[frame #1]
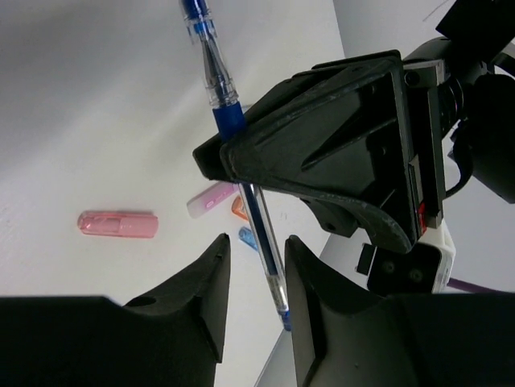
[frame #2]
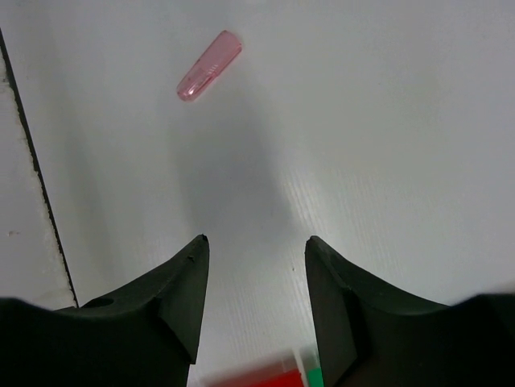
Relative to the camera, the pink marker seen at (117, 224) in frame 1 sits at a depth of 33.0 centimetres.
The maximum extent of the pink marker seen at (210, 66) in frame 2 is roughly 8.8 centimetres.
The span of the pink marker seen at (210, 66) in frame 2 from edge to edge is 2.6 centimetres.
